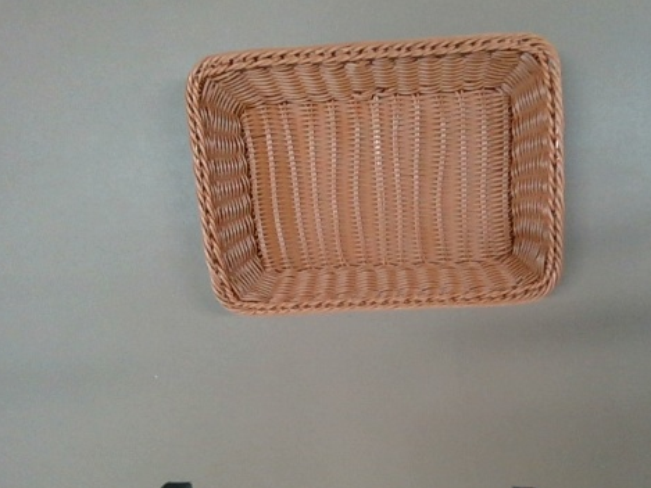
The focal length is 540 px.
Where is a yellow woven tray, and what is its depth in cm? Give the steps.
Pixel: (375, 175)
Opposite edges: (197, 185), (562, 165)
Size in pixels = sqrt((562 - 197)**2 + (185 - 165)**2) = 366 px
Real size ~ 34.4 cm
Depth = focal length * real size / size in pixels = 540 * 34.4 / 366 = 50.8 cm
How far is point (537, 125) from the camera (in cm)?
50.7
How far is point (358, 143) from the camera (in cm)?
55.7
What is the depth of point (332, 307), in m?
0.539
